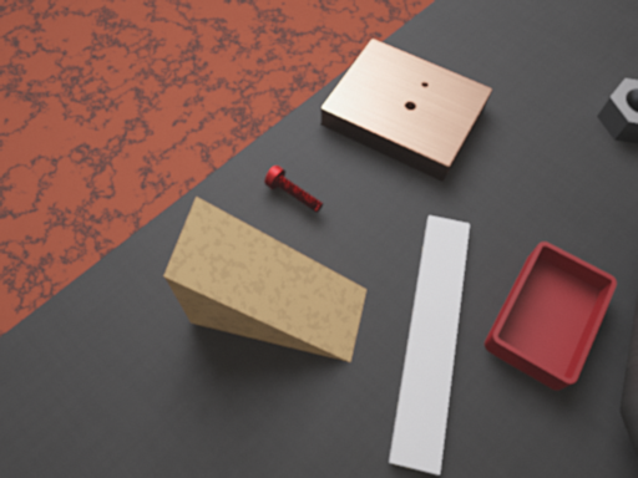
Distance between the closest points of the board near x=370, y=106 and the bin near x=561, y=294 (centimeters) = 7.2 cm
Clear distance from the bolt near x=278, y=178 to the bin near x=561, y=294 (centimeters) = 12.4 cm
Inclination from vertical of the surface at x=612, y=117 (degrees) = 0 degrees
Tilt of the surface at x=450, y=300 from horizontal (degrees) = 0 degrees
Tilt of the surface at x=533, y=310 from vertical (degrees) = 90 degrees
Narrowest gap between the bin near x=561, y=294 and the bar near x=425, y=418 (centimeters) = 1.7 cm
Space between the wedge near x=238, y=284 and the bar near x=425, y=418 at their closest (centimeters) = 2.9 cm
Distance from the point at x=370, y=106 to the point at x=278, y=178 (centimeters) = 8.1 cm
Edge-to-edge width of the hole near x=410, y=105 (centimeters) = 0.9 cm
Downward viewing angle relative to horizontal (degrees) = 63 degrees
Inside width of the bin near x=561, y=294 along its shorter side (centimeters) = 4.3 cm
